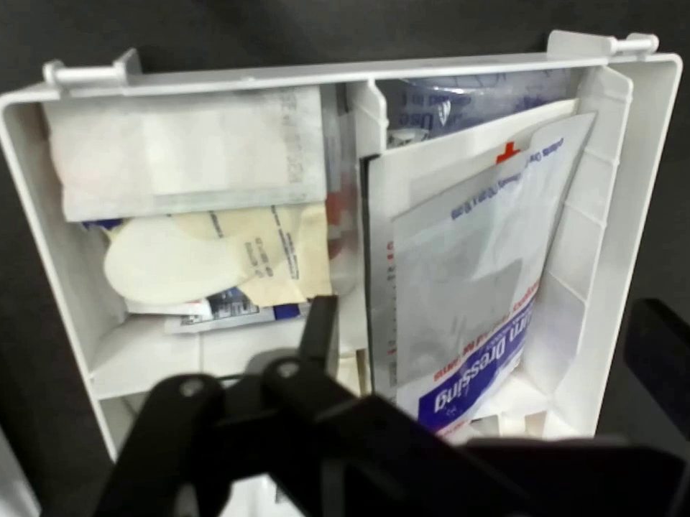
Q: Is the cream packet located at x=293, y=252 out past 9.4 centimetres from the camera? (yes/no)
A: yes
Q: what is distance between the white packet located at x=458, y=309 and the cream packet located at x=293, y=252
A: The Euclidean distance from the white packet located at x=458, y=309 to the cream packet located at x=293, y=252 measures 6.7 centimetres.
Q: So how far away from us is the whitish packet located at x=185, y=154 in this picture?
A: The distance from the camera to the whitish packet located at x=185, y=154 is 17.2 centimetres.
Q: Who is nearer to the camera, the point at x=601, y=42 or the point at x=650, y=186?
A: Of the point at x=601, y=42 and the point at x=650, y=186, the lower depth value goes to the point at x=601, y=42.
Q: Tell which is farther away: the point at x=82, y=57 or the point at x=117, y=434.
A: Comparing the point at x=82, y=57 with the point at x=117, y=434, the object at greater depth is the point at x=117, y=434.
Q: how far between the shallow white box located at x=631, y=180 and the whitish packet located at x=185, y=154
A: The 3D distance between the shallow white box located at x=631, y=180 and the whitish packet located at x=185, y=154 comes to 17.9 centimetres.
Q: Straight-line distance, the point at x=650, y=186 to the point at x=42, y=59?
A: The distance of the point at x=650, y=186 from the point at x=42, y=59 is about 23.1 centimetres.
